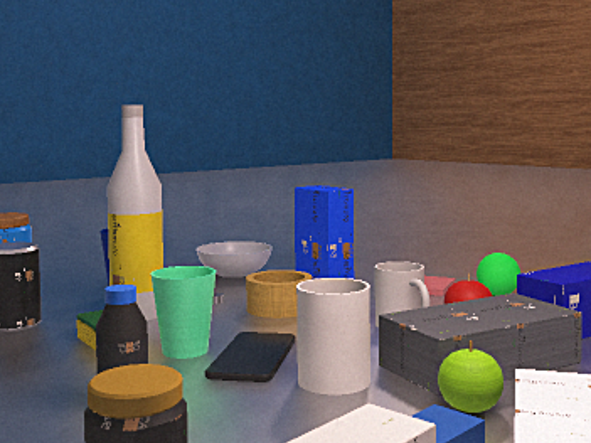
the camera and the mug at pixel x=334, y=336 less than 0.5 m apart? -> nope
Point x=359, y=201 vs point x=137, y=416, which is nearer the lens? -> point x=137, y=416
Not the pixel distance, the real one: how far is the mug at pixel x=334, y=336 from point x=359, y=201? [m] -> 1.705
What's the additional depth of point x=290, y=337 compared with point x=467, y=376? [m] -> 0.241
